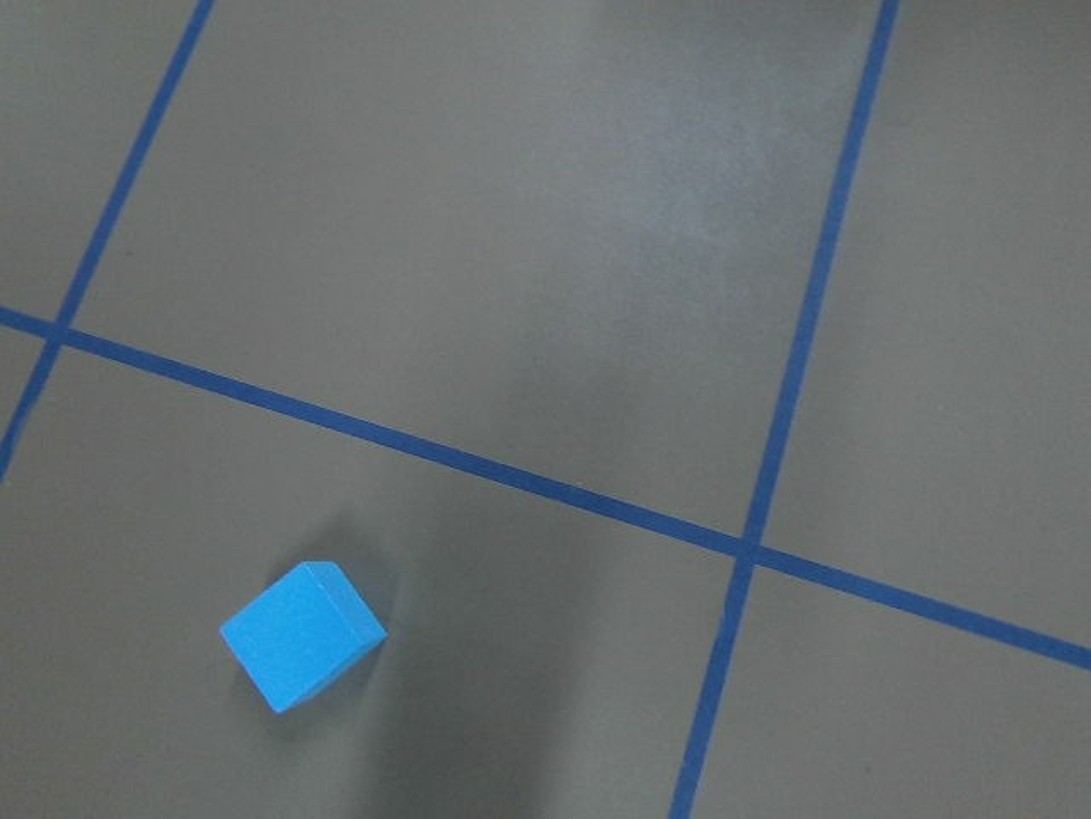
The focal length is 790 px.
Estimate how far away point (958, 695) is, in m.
0.390
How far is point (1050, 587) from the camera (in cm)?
39.9
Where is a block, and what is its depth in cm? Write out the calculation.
Position in the image: (309, 627)
Opposite edges: (269, 589), (335, 677)
Size in pixels = √((335 − 269)² + (677 − 589)²) = 110 px
Actual size ≈ 5.0 cm
Depth = focal length × actual size / size in pixels = 790 × 5.0 / 110 = 35.9 cm
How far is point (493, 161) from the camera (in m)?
0.458
